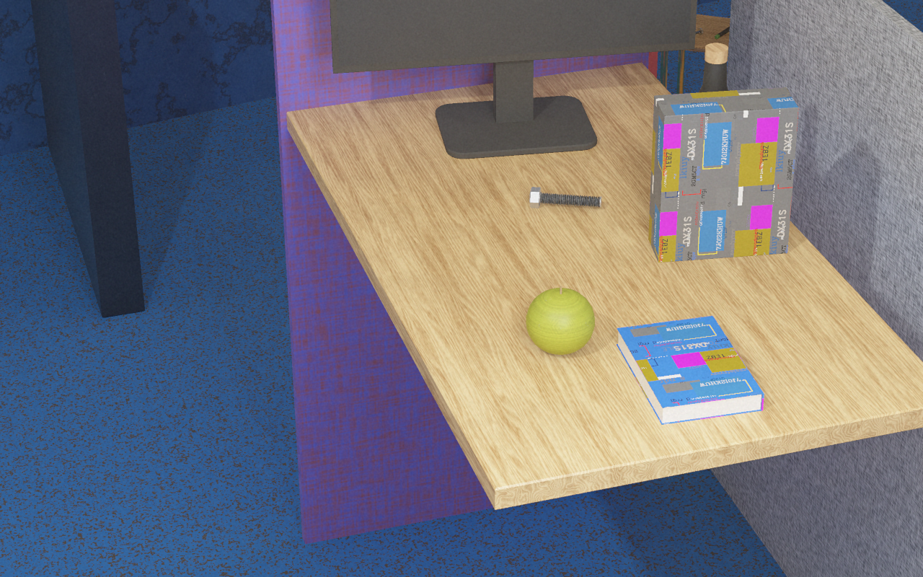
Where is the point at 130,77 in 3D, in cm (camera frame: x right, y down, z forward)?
(-76.7, -48.9, 486.6)

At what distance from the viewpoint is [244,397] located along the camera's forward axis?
3923mm

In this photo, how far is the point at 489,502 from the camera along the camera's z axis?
3.609 meters

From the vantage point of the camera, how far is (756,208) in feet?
8.876

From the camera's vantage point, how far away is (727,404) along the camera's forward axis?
2414 mm

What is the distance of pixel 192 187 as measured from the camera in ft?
15.293

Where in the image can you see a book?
(689, 370)

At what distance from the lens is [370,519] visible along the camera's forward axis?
3.550m

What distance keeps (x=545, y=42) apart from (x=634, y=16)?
0.133 m

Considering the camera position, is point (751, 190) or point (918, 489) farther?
point (918, 489)

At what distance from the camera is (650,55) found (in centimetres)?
387.6

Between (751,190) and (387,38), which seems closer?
(751,190)

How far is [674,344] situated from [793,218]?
75.0 cm

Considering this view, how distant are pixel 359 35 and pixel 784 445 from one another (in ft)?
3.054

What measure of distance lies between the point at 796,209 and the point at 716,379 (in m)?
0.798

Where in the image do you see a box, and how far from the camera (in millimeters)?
(722, 174), 2673 millimeters

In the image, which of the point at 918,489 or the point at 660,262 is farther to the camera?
the point at 918,489

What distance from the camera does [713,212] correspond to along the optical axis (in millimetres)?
2700

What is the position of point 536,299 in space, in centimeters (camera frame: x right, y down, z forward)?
(9.0, 1.3, 251.9)
